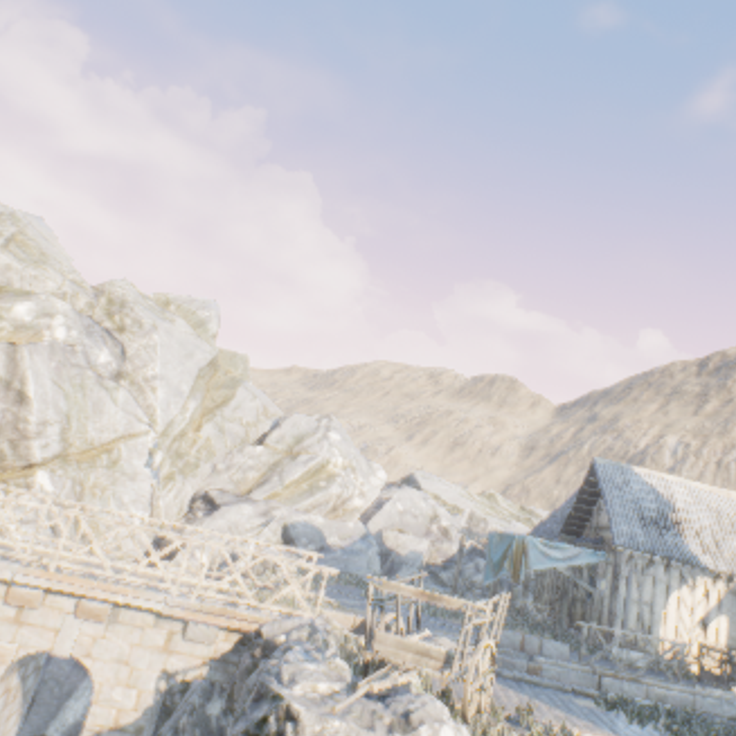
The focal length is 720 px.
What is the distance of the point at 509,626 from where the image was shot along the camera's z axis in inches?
1068

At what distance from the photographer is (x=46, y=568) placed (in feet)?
55.1

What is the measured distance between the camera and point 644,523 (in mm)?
25829

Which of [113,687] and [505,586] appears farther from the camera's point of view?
[505,586]

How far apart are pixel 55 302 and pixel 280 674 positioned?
1146 inches

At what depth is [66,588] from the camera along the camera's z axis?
53.9ft

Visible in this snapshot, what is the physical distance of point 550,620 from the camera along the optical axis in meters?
30.9

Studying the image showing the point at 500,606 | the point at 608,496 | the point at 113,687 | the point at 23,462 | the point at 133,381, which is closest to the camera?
the point at 500,606

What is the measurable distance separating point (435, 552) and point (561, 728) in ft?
91.1

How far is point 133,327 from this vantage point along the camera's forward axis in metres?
39.4

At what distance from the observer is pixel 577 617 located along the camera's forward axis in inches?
1091

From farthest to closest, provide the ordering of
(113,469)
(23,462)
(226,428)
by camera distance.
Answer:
(226,428) > (113,469) > (23,462)

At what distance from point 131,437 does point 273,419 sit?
32.9 feet

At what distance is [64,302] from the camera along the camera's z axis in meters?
36.1

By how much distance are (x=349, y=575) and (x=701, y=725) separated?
1849cm

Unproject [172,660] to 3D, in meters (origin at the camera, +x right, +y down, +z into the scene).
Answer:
(-3.92, 5.85, 16.73)

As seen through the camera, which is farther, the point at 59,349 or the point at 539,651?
the point at 59,349

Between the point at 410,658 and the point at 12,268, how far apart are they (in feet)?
103

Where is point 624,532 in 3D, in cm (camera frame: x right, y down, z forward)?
(892, 546, 2518)

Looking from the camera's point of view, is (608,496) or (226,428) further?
(226,428)

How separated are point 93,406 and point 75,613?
64.7ft

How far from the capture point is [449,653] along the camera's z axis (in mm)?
10984

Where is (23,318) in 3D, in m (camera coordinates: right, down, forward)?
(-15.46, -2.60, 34.74)
